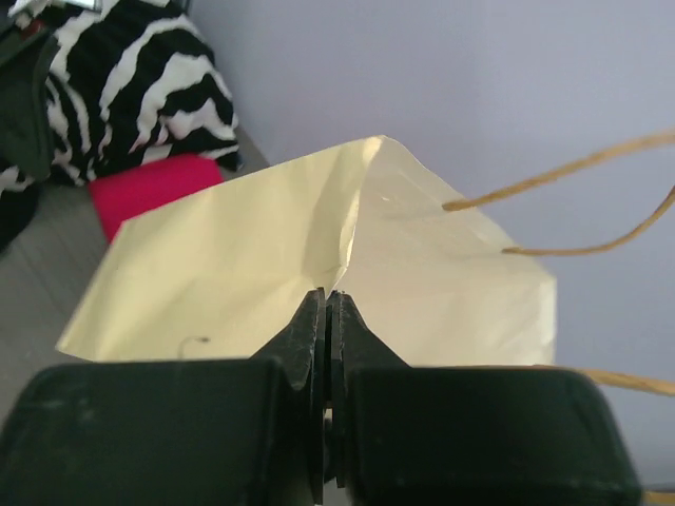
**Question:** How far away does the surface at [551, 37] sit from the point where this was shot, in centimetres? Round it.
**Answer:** 48

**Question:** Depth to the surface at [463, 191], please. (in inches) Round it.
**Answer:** 25

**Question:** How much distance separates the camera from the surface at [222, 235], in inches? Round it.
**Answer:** 8

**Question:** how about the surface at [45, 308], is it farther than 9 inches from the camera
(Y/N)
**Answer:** Y

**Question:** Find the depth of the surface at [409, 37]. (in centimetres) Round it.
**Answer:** 59

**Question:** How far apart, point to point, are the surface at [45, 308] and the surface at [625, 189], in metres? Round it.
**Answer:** 0.75

